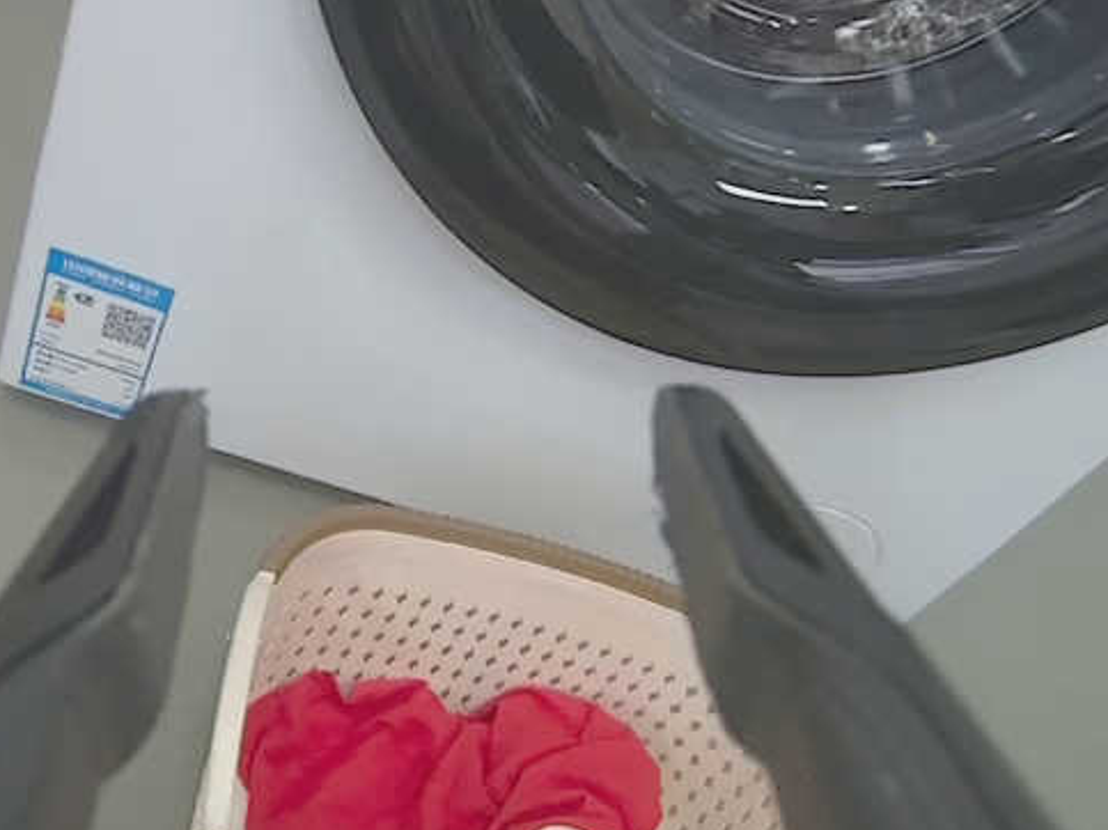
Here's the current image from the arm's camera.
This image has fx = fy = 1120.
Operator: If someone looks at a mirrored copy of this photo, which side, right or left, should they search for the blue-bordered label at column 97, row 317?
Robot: right
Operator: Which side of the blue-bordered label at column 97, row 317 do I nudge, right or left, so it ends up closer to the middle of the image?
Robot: left
